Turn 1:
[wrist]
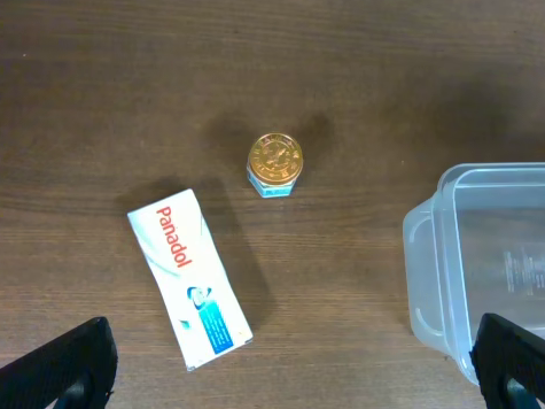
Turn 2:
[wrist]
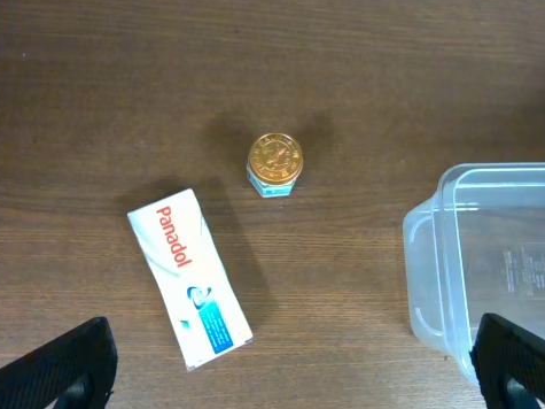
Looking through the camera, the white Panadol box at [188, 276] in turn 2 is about 11 inches away.
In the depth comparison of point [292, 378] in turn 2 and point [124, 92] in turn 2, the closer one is point [292, 378] in turn 2.
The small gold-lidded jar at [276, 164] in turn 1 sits 11 inches from the camera.
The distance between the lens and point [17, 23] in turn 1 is 14 inches.
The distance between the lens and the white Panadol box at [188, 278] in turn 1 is 11 inches.
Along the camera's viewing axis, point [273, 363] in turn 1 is 11 inches out.
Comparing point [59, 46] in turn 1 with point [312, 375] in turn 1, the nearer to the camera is point [312, 375] in turn 1.
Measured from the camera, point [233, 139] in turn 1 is 13 inches away.
